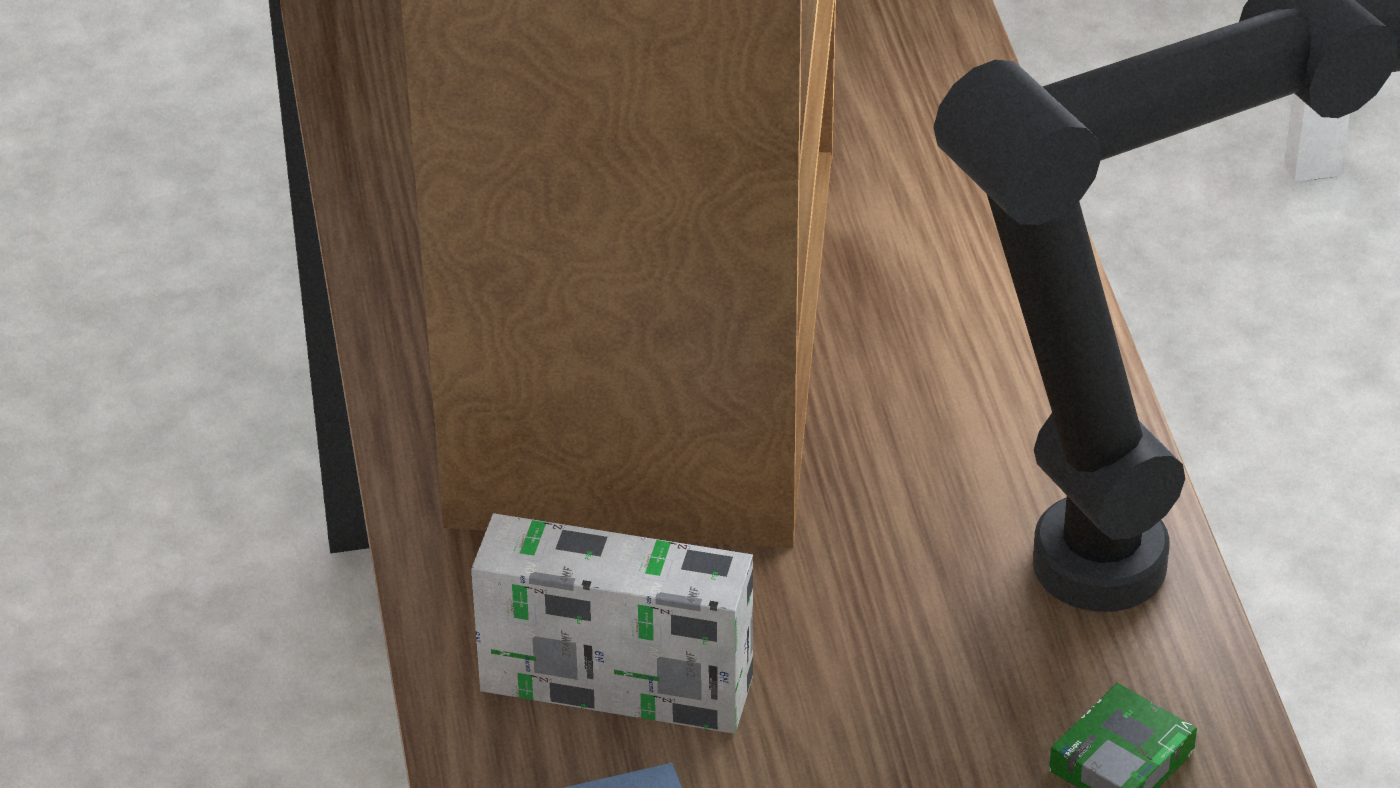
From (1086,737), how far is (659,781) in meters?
0.312

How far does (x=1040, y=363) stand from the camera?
257.7 cm

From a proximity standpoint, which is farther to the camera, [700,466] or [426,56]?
[700,466]

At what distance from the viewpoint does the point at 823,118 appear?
3.099 metres

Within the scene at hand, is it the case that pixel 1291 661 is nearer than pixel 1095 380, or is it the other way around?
pixel 1095 380

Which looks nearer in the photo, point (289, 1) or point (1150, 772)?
point (1150, 772)

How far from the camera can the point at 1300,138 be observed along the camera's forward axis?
4.242 meters

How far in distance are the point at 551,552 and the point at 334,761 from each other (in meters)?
1.088

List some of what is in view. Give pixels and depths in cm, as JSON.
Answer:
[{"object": "box", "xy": [1123, 744], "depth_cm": 259.8}]

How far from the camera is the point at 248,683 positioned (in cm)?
370.5

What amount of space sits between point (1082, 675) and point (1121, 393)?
22.8 cm

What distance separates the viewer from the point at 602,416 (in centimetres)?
271.0

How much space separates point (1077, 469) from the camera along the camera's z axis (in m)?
2.663

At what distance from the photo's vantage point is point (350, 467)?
376.5 centimetres

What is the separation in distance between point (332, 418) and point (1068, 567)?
1198mm

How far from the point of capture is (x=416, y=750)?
2636 millimetres

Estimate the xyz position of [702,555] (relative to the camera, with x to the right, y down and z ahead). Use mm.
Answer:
(2, 117, 2597)

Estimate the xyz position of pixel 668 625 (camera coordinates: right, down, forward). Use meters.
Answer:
(-0.023, 0.167, 2.582)
